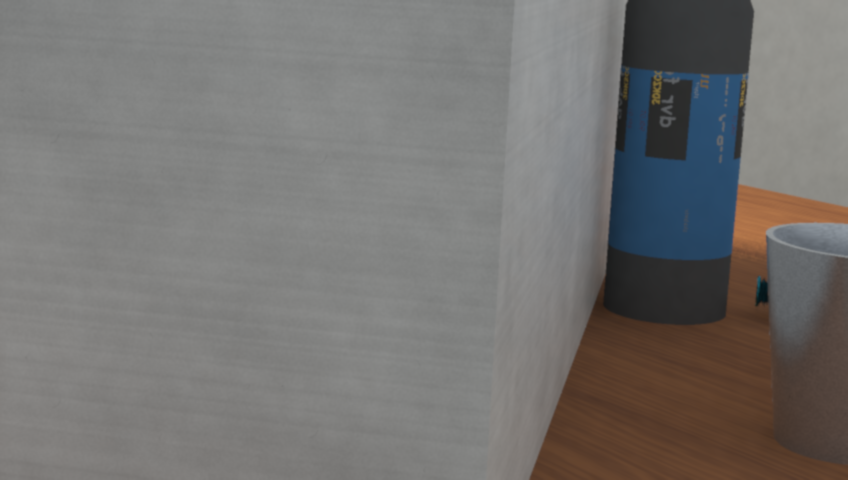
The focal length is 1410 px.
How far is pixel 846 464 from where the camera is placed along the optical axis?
2.035 feet

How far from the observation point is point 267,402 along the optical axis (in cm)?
46.3

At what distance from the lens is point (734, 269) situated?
100.3 centimetres

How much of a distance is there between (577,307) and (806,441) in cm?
16.6

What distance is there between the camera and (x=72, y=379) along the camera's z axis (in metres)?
0.476

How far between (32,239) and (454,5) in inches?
6.40

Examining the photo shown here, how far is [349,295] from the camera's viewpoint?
1.477 ft

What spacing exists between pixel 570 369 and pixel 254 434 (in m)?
0.307

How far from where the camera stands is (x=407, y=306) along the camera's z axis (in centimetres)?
44.7

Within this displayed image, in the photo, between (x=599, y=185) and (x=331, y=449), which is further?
(x=599, y=185)

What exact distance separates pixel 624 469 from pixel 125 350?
235mm

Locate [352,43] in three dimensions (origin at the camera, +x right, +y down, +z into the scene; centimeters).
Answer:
(-2.2, -6.1, 43.4)

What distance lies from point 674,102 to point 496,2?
0.414 metres

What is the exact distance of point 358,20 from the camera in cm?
43.3

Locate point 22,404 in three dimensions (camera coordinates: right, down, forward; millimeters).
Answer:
(-137, 56, 482)

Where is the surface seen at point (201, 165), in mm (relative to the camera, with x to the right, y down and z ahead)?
(-71, -24, 452)

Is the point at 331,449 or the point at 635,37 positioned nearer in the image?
the point at 331,449

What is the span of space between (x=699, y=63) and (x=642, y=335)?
16.0 centimetres

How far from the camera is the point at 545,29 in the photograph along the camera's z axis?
0.505 meters

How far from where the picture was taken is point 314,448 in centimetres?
46.3
